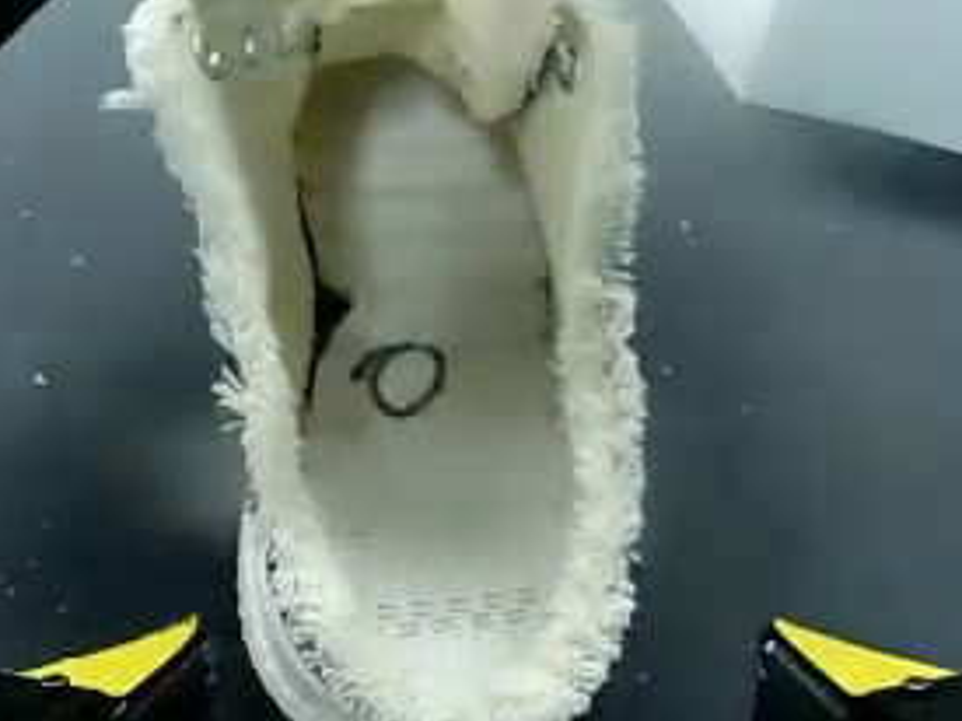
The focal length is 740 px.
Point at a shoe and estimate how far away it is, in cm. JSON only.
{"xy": [425, 561], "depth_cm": 14.9}
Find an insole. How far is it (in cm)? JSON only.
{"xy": [432, 421], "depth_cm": 17.3}
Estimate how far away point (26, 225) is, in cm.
21.0
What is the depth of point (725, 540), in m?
0.178
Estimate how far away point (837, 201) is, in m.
0.296
